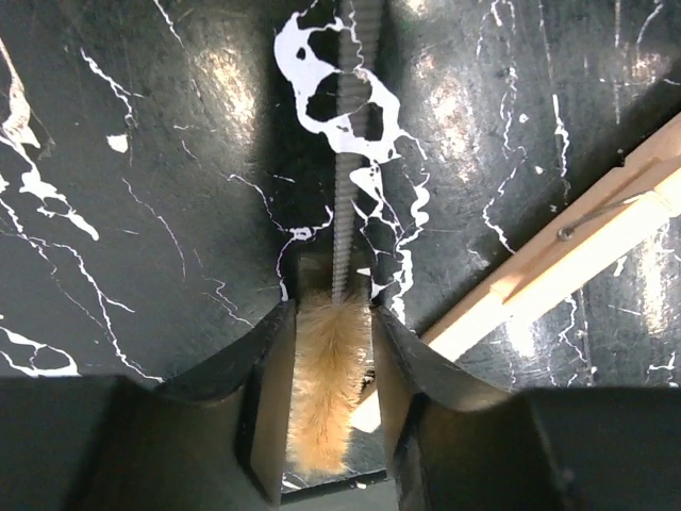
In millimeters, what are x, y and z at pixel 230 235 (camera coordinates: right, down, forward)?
(-36, -8, 133)

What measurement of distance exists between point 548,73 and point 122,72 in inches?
4.28

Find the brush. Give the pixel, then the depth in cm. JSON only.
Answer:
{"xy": [325, 394], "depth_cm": 15.3}

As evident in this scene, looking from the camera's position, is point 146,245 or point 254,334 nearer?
point 254,334

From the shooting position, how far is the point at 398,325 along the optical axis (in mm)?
119

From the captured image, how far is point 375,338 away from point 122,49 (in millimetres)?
96

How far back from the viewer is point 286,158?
11.8cm

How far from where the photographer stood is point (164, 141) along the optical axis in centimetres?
11.5

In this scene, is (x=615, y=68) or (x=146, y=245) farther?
(x=146, y=245)

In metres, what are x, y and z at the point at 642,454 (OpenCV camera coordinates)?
(0.023, 0.015, 0.031)

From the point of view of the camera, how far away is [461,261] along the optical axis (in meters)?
0.139

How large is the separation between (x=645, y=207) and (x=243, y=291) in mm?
124

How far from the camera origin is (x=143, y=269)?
14.0 cm

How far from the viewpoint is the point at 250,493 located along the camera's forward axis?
0.201ft

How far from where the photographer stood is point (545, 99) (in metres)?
0.109

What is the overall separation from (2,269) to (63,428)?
14.4 centimetres

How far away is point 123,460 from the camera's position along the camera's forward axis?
0.031 metres

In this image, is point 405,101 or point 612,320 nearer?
point 405,101
